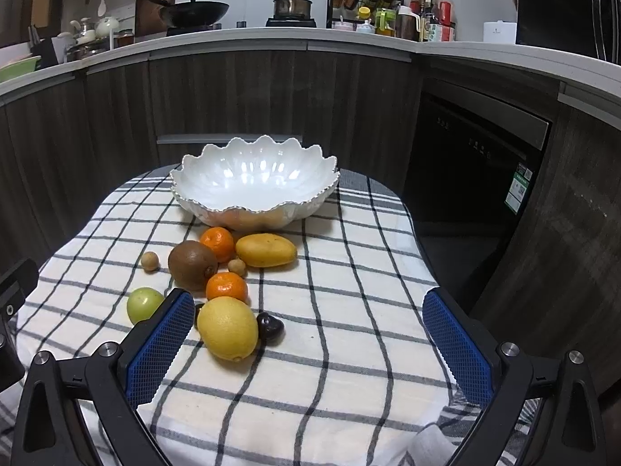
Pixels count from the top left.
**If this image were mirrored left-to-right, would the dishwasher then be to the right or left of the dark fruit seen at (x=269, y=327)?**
left

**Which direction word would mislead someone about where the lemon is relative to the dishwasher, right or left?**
right

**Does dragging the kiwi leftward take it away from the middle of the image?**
yes

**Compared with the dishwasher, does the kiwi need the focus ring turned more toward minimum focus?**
yes

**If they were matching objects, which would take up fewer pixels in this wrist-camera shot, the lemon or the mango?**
the mango

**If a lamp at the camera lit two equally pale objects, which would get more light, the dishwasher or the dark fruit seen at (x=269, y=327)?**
the dark fruit

